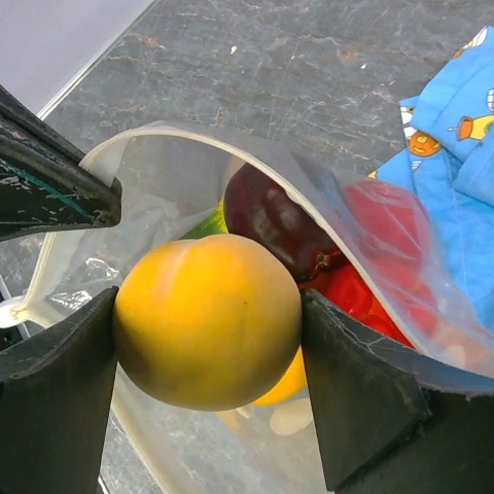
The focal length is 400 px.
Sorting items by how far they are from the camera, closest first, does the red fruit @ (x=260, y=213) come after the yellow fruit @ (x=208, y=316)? yes
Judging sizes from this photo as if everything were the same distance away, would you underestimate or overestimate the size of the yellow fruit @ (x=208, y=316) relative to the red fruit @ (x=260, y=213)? overestimate
